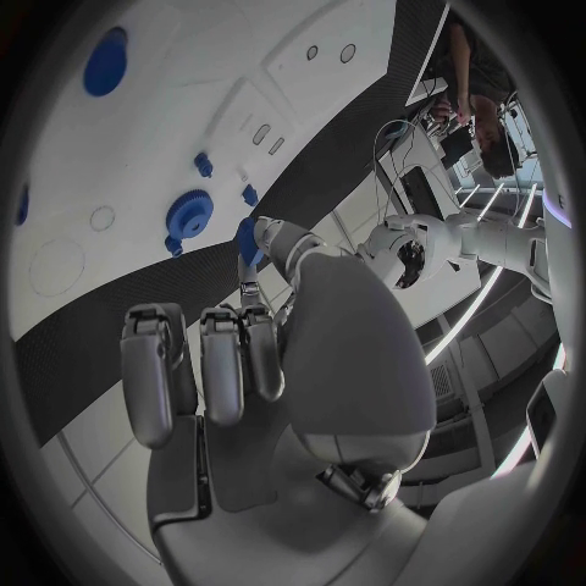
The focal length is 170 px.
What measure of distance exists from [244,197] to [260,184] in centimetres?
3.7

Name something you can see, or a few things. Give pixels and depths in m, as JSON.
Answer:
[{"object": "gear", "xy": [189, 214], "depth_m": 0.165}]

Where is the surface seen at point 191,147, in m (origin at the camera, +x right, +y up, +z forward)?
(-0.087, 0.105, 0.111)

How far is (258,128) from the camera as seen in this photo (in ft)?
0.478

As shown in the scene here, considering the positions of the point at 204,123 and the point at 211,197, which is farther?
the point at 211,197

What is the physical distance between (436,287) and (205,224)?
1702 millimetres

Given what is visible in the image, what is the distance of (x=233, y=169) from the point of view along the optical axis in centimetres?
17.9

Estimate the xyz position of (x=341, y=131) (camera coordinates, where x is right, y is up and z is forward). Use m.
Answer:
(0.108, 0.265, 0.267)

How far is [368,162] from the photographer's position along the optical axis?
0.682 metres

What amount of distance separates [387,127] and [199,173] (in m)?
0.596

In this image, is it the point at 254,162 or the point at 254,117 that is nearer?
the point at 254,117

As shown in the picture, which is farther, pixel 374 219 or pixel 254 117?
pixel 374 219

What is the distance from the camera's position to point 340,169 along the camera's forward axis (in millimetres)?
487

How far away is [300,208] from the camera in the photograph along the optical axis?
0.572 meters

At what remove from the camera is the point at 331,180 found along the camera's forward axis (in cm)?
53.8

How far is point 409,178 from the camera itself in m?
0.531

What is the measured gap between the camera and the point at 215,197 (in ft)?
0.652

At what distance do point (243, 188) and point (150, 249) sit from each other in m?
0.151
